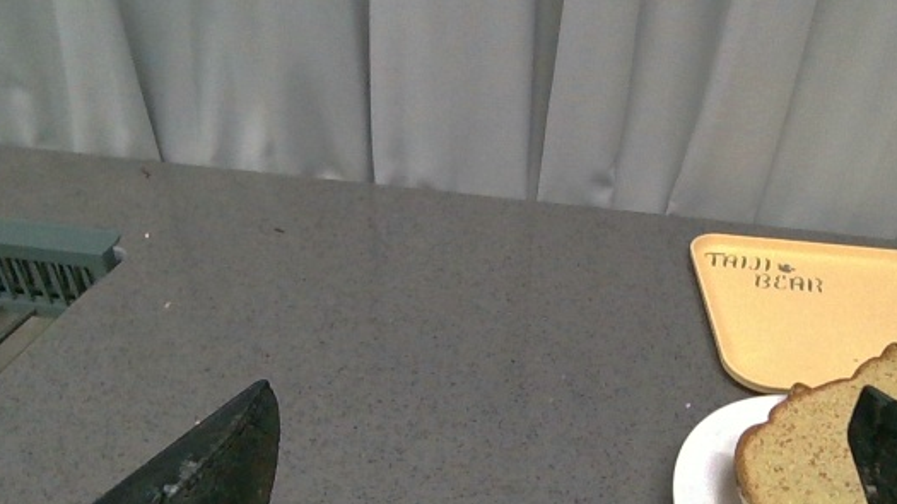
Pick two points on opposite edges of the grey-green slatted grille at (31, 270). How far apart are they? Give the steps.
Actual size ≈ 8.7 cm
Edges: (27, 309), (37, 222)
Size in the image = √((37 - 27)² + (309 - 222)²) = 88 px
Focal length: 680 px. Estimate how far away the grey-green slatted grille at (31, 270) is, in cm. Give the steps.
Distance = focal length · actual size / size in the image = 680 · 8.7 / 88 = 67.2 cm
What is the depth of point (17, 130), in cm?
80.3
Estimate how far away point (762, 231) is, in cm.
71.9
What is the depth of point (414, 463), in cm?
43.6
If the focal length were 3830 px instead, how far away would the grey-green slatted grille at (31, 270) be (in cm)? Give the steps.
Distance = focal length · actual size / size in the image = 3830 · 8.7 / 88 = 378.6 cm
